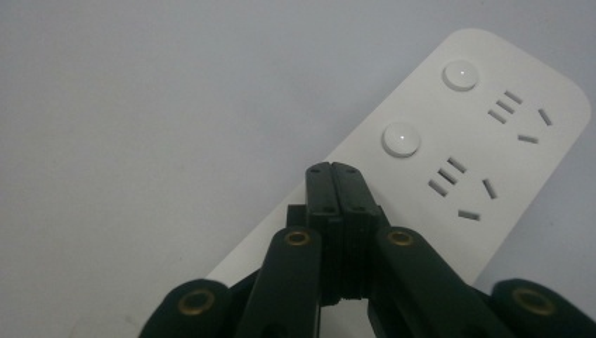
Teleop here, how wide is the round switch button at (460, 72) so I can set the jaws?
approx. 1.4cm
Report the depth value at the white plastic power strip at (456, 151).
approx. 11.7cm
